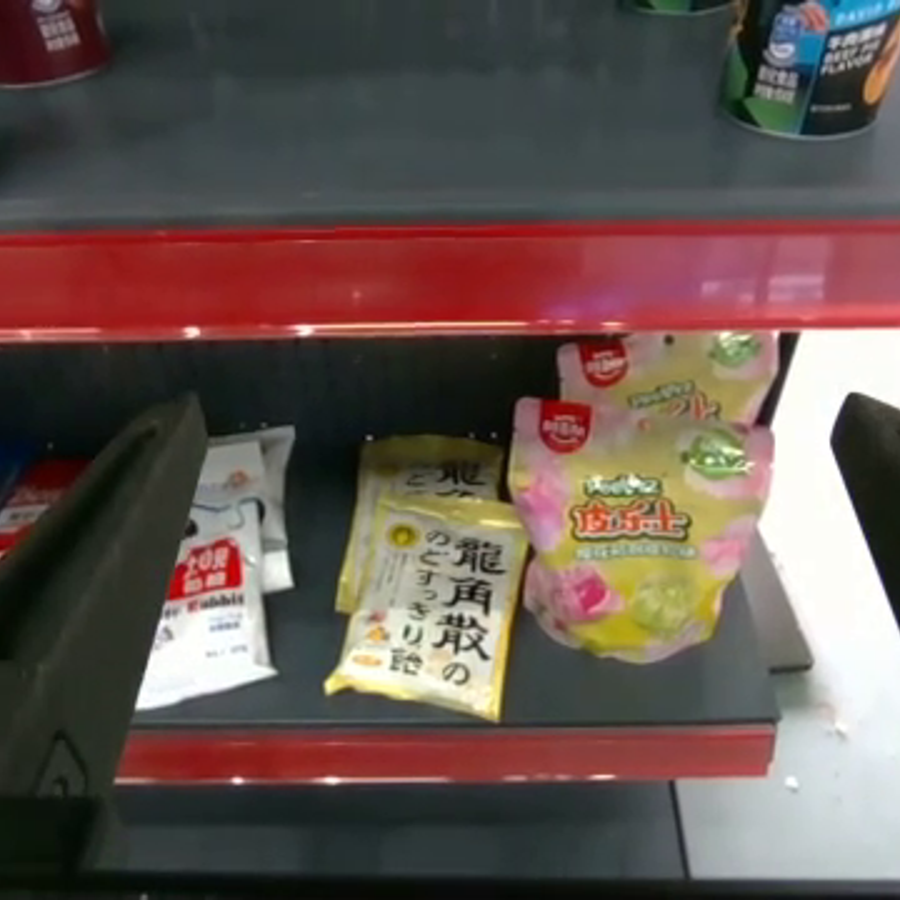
For my lab report, what is the width of the yellow packet seen at (431, 623)? In cm, please. Reply in plain English.
About 12.1 cm.
How far into the scene is the patterned can seen at (813, 61), counting from the camera? In cm, please. Reply in plain English.
Roughly 31.2 cm.
Judging from the image, how far is the yellow packet seen at (431, 623) from the patterned can seen at (813, 61)? In cm, please. Reply in plain English.
Roughly 45.9 cm in a straight line.
